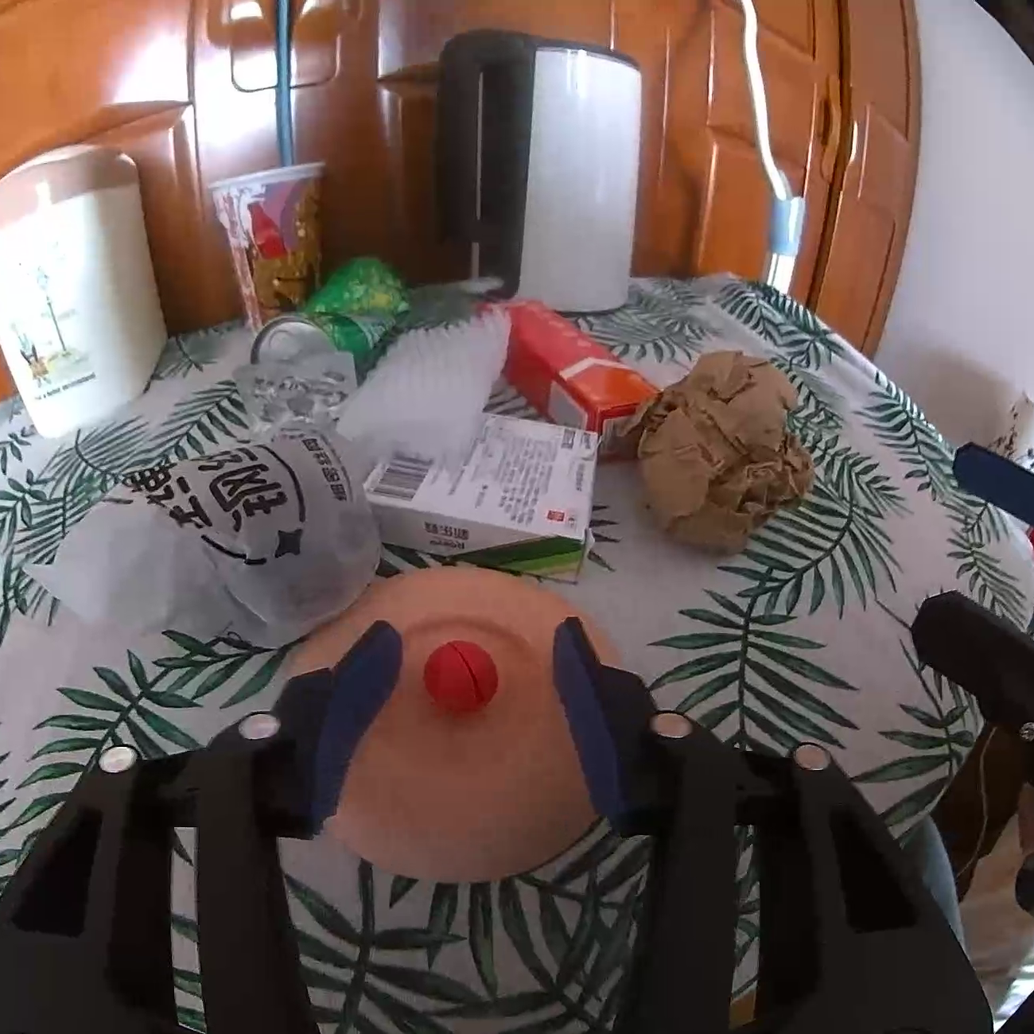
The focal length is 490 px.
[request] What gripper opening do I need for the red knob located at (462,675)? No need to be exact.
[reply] My estimate is 2 cm.
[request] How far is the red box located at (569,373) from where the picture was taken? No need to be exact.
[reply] 21 cm or so.
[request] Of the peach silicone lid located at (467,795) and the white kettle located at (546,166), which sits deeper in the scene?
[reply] Looks like the white kettle.
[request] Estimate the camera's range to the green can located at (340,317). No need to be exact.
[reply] About 23 cm.
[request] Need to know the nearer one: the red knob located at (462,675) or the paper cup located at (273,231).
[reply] The red knob is in front.
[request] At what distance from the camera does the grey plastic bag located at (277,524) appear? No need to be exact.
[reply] The grey plastic bag located at (277,524) sits about 11 cm away.
